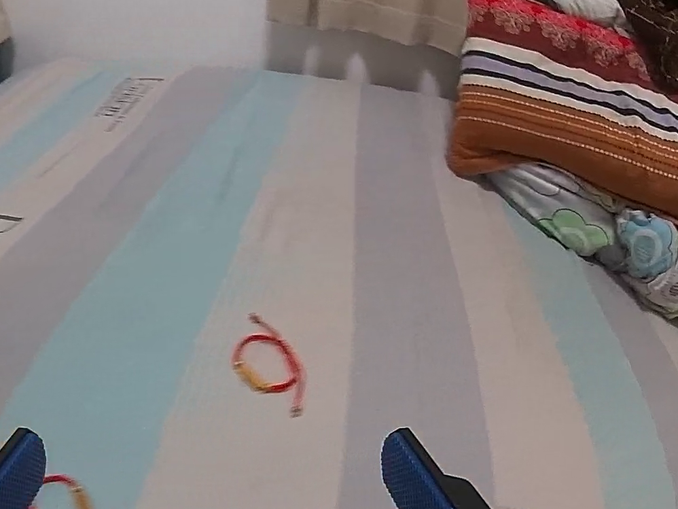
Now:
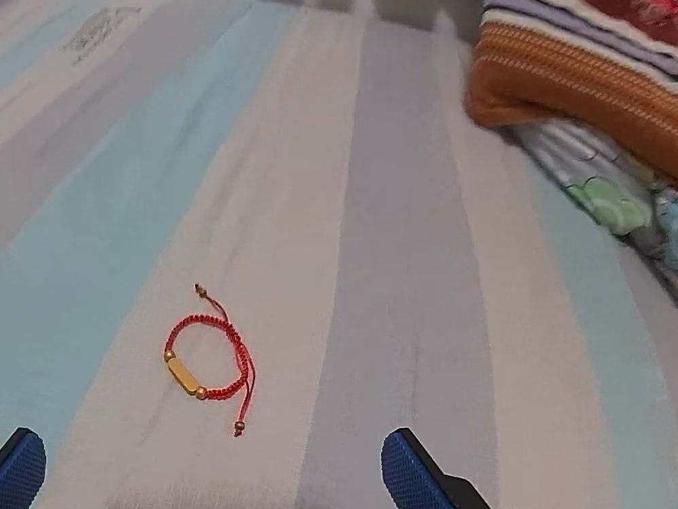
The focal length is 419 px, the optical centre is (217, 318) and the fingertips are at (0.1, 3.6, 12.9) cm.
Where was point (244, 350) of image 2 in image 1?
[294, 358]
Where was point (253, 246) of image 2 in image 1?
[290, 283]
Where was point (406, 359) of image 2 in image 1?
[411, 360]
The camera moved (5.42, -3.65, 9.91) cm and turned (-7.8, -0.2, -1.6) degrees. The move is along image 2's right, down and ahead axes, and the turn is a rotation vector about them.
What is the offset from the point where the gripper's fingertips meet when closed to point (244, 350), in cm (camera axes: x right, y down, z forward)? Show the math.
Same point in image 1: (294, 358)
Lens distortion: small
Corrected for the turn = (294, 358) rotated by (7.8, 0.2, 1.6) degrees = (295, 303)
Disparity in x = 295 - 244 = 51 px
Pixels from centre = 295 - 217 = 78 px
Depth = (focal length · move right - pixels from centre · move ahead) / disparity = (419 · 5.42 - 78 · 9.91) / 51 = (2270.98 - 772.98) / 51 = 1498 / 51 = 29.4 cm
Right of the camera = (x - centre x) · depth / focal length = (244 - 217) · 29.4 / 419 = 1.9 cm
Down from the camera = (y - centre y) · depth / focal length = (350 - 318) · 29.4 / 419 = 2.2 cm
Offset = (right, down, depth) - fingertips = (1.9, 2.2, 29.4) - (0.1, 3.6, 12.9) = (1.8, -1.4, 16.5) cm
Between the fingers? no
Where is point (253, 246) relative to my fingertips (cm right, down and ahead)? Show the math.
Same point in image 1: (290, 283)
Lens distortion: small
Corrected for the turn = (290, 283) rotated by (7.8, 0.2, 1.6) degrees = (295, 227)
Disparity in x = 295 - 253 = 42 px
Pixels from centre = 295 - 217 = 78 px
Depth = (focal length · move right - pixels from centre · move ahead) / disparity = (419 · 5.42 - 78 · 9.91) / 42 = (2270.98 - 772.98) / 42 = 1498 / 42 = 35.7 cm
Right of the camera = (x - centre x) · depth / focal length = (253 - 217) · 35.7 / 419 = 3.1 cm
Down from the camera = (y - centre y) · depth / focal length = (246 - 318) · 35.7 / 419 = -6.1 cm
Offset = (right, down, depth) - fingertips = (3.1, -6.1, 35.7) - (0.1, 3.6, 12.9) = (3.0, -9.7, 22.8) cm
Between the fingers? no
